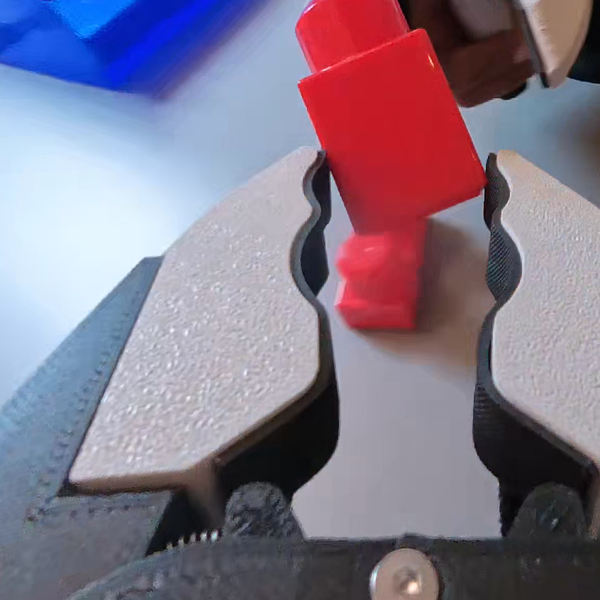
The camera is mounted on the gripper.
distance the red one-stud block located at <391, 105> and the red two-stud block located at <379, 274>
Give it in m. Approximately 0.118 m.
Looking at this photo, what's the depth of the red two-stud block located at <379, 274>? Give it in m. Approximately 0.231 m.
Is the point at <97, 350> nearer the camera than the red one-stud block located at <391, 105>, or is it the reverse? The point at <97, 350>.
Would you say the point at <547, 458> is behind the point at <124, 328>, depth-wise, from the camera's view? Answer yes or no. No.
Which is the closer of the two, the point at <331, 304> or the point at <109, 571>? The point at <109, 571>.
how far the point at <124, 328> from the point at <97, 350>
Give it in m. Approximately 0.004 m.
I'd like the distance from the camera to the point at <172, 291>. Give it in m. Approximately 0.093 m.
